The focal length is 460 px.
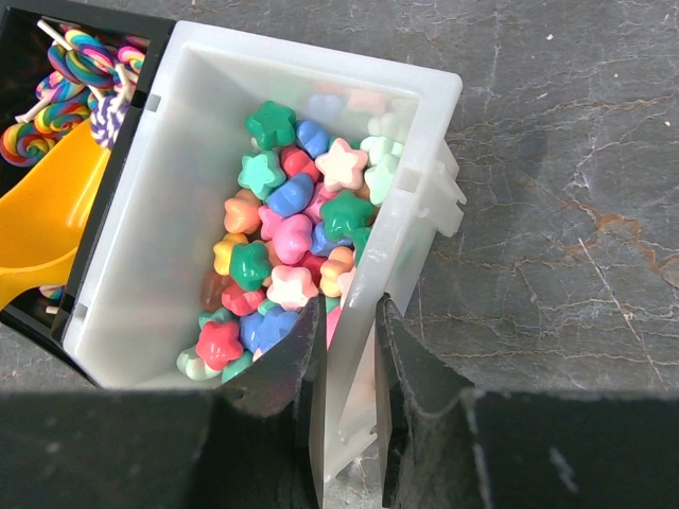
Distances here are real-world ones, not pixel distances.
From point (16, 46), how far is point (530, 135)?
0.26 m

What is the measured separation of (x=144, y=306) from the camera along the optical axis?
207mm

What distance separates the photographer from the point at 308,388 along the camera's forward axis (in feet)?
0.26

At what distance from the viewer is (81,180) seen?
0.25 meters

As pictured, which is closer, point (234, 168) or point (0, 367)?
point (234, 168)

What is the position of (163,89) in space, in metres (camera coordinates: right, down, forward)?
(-0.069, -0.065, 0.184)

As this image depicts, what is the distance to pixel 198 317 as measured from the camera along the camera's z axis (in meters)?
0.24

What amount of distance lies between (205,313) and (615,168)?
204mm

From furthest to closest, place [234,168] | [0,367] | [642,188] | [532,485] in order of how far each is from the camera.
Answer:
1. [0,367]
2. [234,168]
3. [642,188]
4. [532,485]

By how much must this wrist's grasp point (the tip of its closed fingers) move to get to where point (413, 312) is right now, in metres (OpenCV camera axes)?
(0.030, 0.010, 0.064)

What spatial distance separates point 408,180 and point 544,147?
0.09 metres

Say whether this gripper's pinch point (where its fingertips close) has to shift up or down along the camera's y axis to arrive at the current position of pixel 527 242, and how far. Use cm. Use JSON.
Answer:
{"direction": "up", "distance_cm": 2.3}

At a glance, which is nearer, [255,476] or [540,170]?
[255,476]

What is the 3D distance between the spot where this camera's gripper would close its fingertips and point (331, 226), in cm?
5.8

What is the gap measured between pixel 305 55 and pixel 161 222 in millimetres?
94

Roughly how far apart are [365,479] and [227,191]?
0.15 metres

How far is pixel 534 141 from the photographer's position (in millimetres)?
200

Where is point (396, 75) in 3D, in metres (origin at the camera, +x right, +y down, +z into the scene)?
(0.019, -0.058, 0.148)

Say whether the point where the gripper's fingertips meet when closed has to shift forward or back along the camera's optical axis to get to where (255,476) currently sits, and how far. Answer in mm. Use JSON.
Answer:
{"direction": "back", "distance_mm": 100}

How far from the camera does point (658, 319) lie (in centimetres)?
17.3

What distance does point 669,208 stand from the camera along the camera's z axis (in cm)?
17.6

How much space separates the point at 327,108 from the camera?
190 mm

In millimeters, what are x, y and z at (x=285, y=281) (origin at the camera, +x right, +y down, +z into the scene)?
(-24, 12, 209)

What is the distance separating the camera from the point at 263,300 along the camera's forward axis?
221 mm

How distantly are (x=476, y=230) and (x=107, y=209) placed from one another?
15.8 centimetres

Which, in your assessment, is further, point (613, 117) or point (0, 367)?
point (0, 367)

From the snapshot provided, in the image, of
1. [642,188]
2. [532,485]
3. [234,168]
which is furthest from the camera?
[234,168]
